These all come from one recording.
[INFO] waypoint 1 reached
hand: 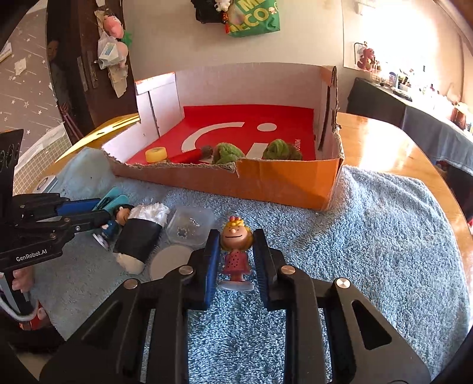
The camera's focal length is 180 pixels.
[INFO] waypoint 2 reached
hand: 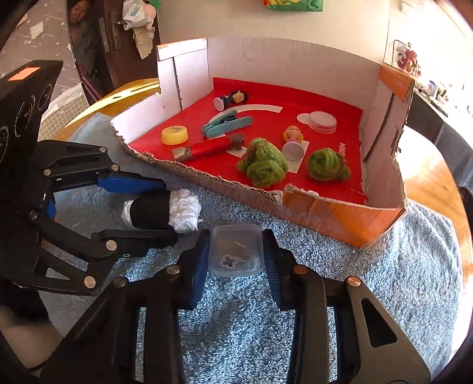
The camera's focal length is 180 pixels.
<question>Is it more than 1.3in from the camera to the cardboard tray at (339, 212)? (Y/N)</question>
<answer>Y</answer>
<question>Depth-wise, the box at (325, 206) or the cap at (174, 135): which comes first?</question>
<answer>the box</answer>
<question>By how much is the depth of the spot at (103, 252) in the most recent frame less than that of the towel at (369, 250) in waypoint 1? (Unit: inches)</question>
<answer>1.2in</answer>
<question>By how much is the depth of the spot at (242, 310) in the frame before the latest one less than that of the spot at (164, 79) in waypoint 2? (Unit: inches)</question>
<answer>4.4in</answer>
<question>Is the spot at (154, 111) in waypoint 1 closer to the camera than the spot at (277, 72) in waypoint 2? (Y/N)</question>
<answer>N</answer>
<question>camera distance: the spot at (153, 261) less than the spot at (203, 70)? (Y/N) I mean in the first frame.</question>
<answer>Y</answer>
